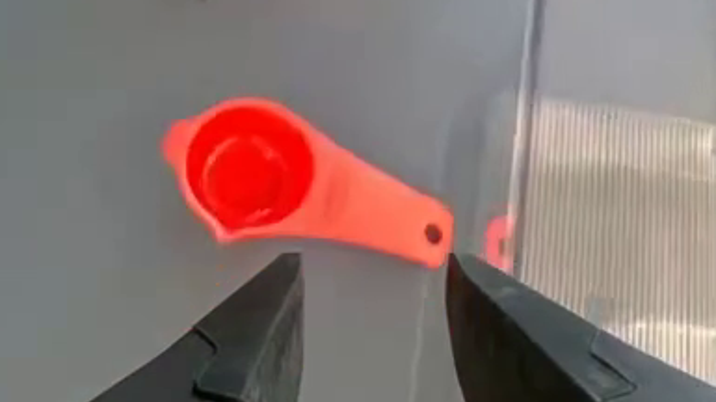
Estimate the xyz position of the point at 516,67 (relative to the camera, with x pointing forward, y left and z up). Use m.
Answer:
(0.319, -0.082, 0.070)

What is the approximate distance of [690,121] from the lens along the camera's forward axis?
31.7cm

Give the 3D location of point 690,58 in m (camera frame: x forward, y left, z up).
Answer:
(0.274, -0.148, 0.064)

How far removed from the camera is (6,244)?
276 mm

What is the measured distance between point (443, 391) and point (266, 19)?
204 millimetres

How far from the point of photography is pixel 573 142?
0.311m

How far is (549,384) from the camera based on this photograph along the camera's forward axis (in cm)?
6.9

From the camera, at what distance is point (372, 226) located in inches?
10.75

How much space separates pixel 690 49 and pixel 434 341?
0.172 metres

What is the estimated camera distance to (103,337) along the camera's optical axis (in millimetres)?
271

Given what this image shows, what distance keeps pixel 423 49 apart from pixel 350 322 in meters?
0.145

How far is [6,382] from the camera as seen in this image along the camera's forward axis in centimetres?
26.3

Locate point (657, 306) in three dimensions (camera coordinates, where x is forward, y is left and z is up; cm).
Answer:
(29.5, -14.2, -5.0)

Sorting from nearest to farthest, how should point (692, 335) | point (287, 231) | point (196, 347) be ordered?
point (196, 347) < point (287, 231) < point (692, 335)

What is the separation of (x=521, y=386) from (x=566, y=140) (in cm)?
25.5

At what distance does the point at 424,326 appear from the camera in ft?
0.934

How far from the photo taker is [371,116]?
306 millimetres

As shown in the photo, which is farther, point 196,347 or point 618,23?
point 618,23

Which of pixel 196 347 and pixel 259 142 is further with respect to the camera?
pixel 259 142

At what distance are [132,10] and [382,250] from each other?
17.9 centimetres

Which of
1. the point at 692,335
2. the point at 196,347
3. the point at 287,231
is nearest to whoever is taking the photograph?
the point at 196,347

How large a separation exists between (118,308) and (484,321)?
0.229 metres

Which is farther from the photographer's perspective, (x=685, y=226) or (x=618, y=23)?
(x=685, y=226)
